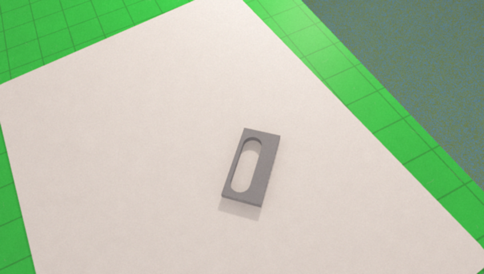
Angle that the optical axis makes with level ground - 59 degrees
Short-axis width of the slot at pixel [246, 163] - 2.6 cm
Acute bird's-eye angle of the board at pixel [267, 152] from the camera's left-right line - 73 degrees
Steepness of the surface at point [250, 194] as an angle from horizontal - 0 degrees
